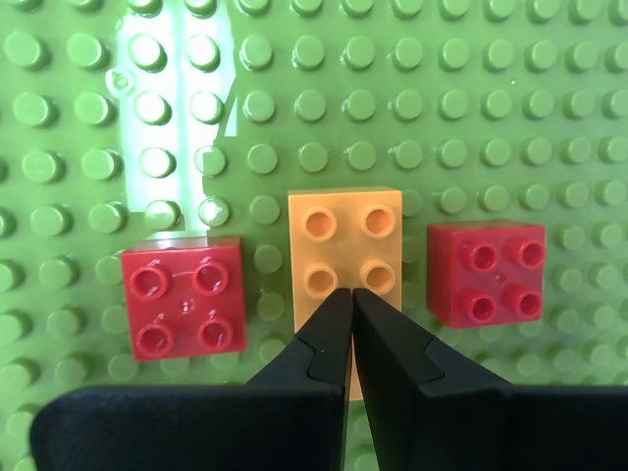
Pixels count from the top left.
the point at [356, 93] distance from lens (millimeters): 127
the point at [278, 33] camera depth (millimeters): 122
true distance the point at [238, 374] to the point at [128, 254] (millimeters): 60
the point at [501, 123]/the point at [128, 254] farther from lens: point at [501, 123]
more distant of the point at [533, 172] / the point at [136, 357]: point at [533, 172]
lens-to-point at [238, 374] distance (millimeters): 139
